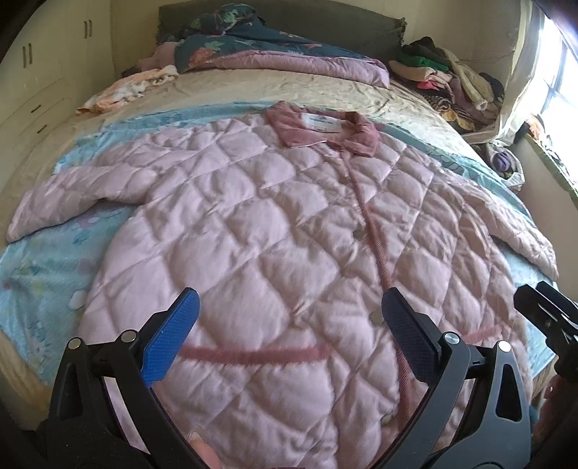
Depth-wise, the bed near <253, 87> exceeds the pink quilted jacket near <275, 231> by 444 mm.
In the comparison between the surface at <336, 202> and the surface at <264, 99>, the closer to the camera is the surface at <336, 202>.
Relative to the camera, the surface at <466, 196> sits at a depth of 315 mm.
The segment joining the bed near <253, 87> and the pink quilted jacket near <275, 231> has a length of 696 mm.
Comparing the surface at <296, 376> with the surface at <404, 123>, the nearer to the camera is the surface at <296, 376>.
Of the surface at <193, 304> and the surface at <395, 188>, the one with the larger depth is the surface at <395, 188>.
